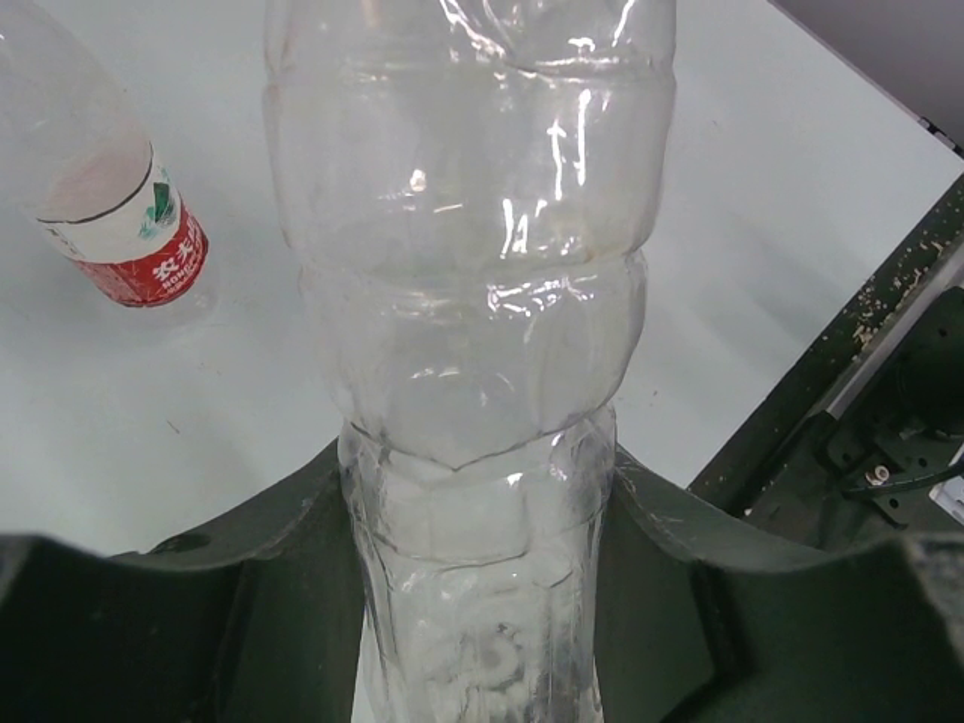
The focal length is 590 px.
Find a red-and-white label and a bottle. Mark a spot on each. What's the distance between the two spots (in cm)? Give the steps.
Red-and-white label: pixel (142, 249), depth ≈ 28.2 cm
Bottle: pixel (82, 169), depth ≈ 23.1 cm
Offset across the image ≈ 2.2 cm
Depth offset = 28.2 − 23.1 = 5.1 cm
Straight-line distance = √(offset across the image² + depth offset²) = √(2.2² + 5.1²) = 5.6 cm
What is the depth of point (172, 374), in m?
0.35
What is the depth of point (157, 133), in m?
0.41
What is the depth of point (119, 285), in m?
0.30
